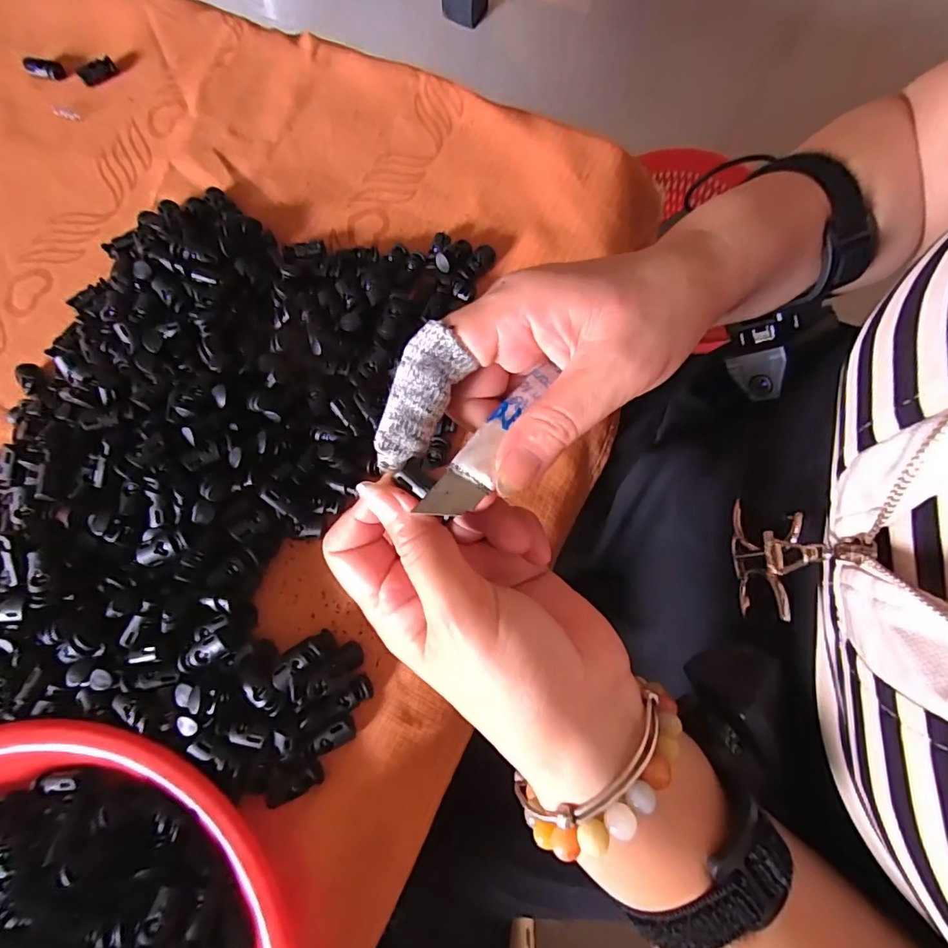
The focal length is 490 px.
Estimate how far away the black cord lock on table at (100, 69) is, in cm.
36.1
